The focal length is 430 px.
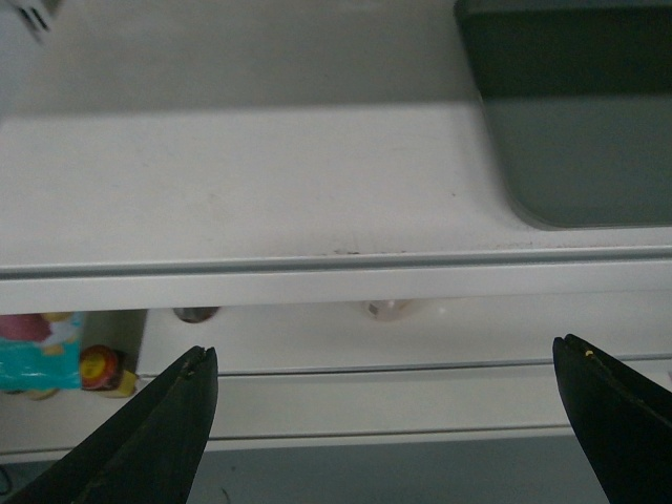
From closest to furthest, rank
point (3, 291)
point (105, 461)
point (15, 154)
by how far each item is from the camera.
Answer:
point (105, 461)
point (3, 291)
point (15, 154)

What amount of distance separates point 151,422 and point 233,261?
0.186 meters

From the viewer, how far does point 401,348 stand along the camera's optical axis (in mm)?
524

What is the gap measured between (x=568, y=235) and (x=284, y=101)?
0.221m

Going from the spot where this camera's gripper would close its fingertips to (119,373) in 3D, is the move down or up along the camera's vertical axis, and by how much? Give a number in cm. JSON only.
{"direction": "down", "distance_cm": 11.5}

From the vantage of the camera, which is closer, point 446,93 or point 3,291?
point 3,291

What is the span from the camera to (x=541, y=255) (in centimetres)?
25.4

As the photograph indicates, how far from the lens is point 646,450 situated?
73mm

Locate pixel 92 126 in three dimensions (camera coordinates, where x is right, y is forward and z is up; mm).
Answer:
(-186, 309, 98)

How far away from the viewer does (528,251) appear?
0.837 feet

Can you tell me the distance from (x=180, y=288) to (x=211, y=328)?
0.983 feet

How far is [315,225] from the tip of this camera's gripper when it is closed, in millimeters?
173

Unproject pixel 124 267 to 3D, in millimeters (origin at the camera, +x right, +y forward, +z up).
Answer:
(-134, 254, -5)

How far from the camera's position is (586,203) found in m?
0.267

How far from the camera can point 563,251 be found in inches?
10.06

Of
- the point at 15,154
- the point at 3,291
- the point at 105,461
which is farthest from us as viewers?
the point at 15,154

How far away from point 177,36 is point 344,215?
0.236 m

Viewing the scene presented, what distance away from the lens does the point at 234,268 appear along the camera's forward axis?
0.837ft

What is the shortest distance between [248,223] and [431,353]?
33.5 centimetres

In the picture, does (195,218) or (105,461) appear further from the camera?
(195,218)

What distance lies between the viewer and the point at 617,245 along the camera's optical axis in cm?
25.8

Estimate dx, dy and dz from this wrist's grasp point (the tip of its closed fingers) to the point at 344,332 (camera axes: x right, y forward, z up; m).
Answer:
(-0.010, 0.431, -0.069)

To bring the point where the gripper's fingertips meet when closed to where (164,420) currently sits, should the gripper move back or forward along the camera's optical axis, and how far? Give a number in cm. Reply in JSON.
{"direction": "back", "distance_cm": 2.4}

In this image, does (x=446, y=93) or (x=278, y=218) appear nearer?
(x=278, y=218)

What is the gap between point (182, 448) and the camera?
8.4 centimetres

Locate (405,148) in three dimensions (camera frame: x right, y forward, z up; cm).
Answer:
(4.2, 29.5, 7.7)

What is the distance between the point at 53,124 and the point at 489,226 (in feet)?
1.048
